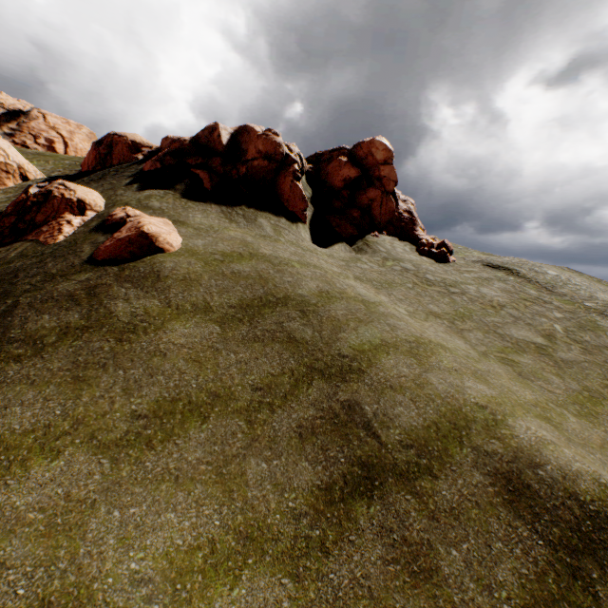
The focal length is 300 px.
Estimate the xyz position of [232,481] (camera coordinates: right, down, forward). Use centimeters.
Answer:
(-161, 398, 682)

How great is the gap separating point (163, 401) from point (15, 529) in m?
3.26

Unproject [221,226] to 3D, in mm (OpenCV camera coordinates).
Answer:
(-4384, -4131, 16219)

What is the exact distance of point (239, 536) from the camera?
6051 millimetres

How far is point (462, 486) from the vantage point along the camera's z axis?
23.5ft

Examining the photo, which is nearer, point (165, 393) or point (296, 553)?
point (296, 553)

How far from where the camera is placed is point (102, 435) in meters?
6.93

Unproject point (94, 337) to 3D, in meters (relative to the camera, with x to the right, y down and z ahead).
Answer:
(-6.06, 0.98, 8.79)

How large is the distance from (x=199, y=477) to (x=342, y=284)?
987 cm

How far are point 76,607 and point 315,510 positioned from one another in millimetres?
4237

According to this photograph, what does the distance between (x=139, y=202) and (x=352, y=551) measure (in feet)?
57.1

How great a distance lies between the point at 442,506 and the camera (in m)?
6.78

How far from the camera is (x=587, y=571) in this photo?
600cm

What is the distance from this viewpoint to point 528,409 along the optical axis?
1003 cm

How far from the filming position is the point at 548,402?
1147 cm

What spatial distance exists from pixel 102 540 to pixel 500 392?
11495 mm

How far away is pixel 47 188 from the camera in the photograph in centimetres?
1535

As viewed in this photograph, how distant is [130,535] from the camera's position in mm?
5629

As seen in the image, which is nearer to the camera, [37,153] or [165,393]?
[165,393]

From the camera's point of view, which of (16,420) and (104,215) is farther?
(104,215)

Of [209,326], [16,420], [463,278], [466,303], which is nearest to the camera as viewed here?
[16,420]

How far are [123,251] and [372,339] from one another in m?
10.0

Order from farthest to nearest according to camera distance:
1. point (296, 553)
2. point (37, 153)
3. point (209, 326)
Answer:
point (37, 153)
point (209, 326)
point (296, 553)
